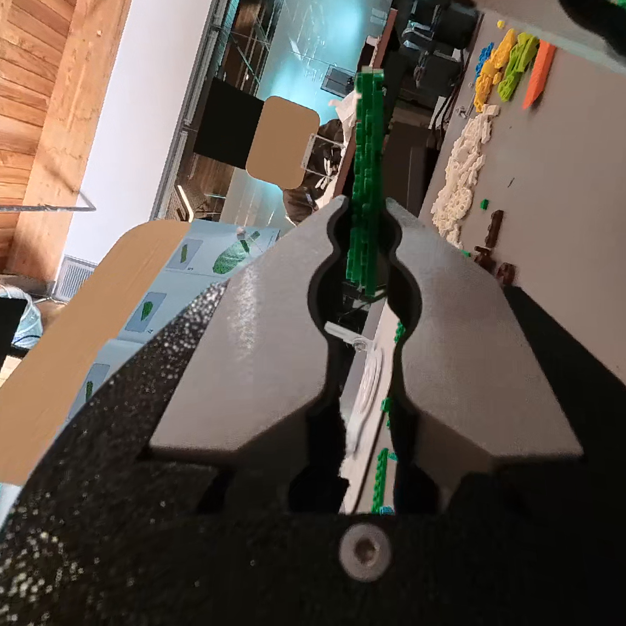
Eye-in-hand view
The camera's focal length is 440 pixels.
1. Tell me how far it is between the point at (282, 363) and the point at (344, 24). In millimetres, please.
4425
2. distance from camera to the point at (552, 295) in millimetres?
180
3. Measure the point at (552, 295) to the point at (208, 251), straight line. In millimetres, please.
474
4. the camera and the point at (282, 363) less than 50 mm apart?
No.
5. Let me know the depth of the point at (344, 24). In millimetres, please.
3626
